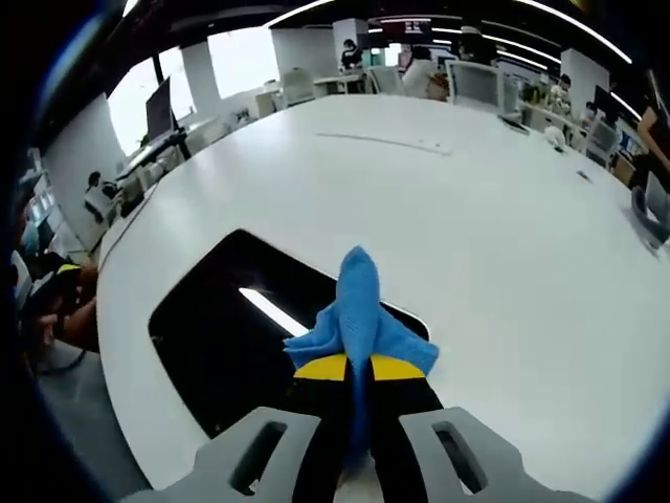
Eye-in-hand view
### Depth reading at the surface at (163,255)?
22.9 centimeters

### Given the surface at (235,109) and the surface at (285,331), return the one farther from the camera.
the surface at (235,109)

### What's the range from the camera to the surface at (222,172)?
37.7 centimeters

